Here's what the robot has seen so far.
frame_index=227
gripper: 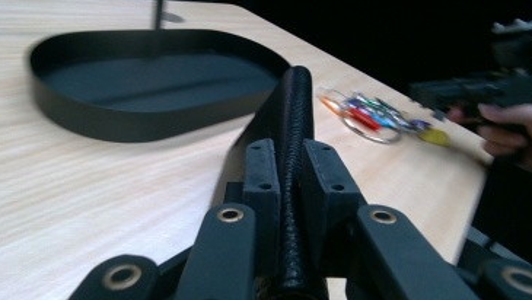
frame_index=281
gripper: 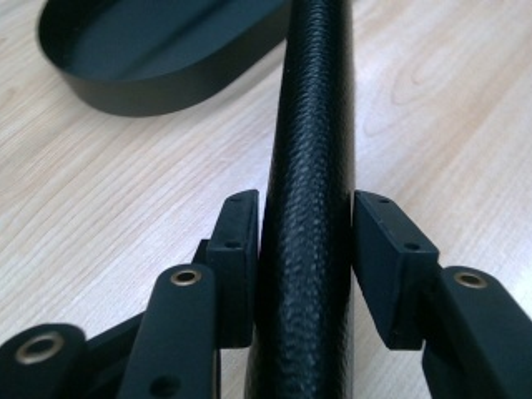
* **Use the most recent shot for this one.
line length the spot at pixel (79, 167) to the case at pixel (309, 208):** 182 millimetres
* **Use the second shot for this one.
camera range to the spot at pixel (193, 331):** 57 millimetres
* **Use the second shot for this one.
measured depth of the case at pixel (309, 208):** 94 millimetres
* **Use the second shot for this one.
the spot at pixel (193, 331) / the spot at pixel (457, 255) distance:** 153 millimetres
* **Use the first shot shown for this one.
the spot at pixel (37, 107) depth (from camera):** 250 millimetres
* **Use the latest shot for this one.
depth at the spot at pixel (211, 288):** 68 millimetres
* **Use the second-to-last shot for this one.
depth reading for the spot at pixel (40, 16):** 381 millimetres
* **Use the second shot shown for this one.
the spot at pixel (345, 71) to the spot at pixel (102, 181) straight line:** 155 millimetres
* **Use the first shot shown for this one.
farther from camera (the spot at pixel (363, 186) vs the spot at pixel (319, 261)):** The spot at pixel (363, 186)
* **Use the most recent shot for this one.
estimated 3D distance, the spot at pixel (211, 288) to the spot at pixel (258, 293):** 23 millimetres
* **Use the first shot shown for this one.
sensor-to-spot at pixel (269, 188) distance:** 81 millimetres
